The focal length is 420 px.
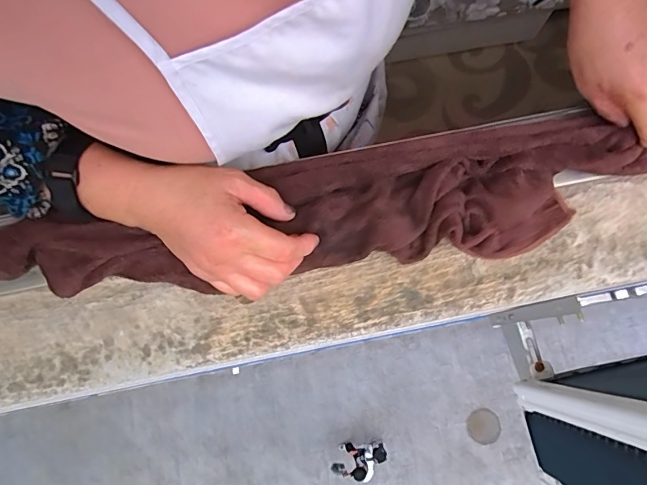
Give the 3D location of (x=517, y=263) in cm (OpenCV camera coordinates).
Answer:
(18.1, 2.0, 38.7)

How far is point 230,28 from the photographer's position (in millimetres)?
228

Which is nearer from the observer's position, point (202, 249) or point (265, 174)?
point (202, 249)

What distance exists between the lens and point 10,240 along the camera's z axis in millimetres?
361

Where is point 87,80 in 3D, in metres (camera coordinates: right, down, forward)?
(-0.126, -0.086, 0.229)

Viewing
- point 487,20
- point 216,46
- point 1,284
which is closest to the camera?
point 216,46

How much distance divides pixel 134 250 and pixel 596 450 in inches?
33.30

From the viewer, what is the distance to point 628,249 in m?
0.38

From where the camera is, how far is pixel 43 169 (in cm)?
32.2

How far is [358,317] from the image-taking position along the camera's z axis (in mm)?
385

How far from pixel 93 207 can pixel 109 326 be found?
11.7 cm

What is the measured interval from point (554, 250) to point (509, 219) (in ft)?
0.19

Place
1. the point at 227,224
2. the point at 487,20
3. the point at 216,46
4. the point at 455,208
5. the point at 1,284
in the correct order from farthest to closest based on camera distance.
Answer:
the point at 487,20 → the point at 1,284 → the point at 455,208 → the point at 227,224 → the point at 216,46

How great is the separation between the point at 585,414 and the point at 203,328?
637 mm

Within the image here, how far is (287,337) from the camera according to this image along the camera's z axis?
385mm

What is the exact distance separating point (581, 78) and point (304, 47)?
248mm

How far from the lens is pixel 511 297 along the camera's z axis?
0.38 m

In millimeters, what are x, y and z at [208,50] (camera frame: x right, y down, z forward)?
(-63, -105, 234)

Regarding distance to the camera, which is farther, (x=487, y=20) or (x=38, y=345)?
(x=487, y=20)

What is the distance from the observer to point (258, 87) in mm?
270

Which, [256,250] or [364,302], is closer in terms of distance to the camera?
[256,250]

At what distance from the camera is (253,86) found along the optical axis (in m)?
0.27

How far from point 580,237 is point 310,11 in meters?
0.31
